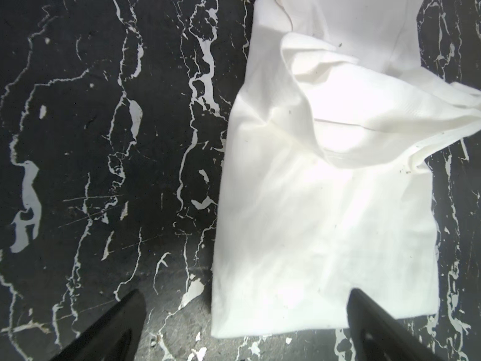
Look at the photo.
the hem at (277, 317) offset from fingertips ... right by 2.3 cm, down by 7.0 cm, forward by 3.7 cm
